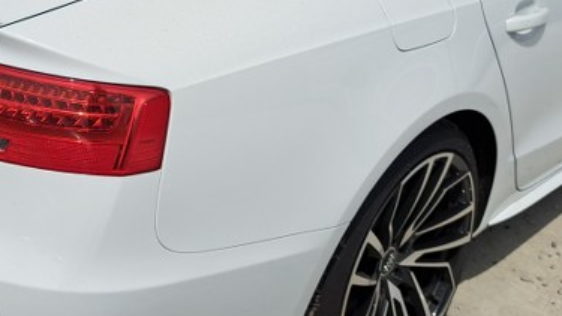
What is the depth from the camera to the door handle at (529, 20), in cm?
173.6
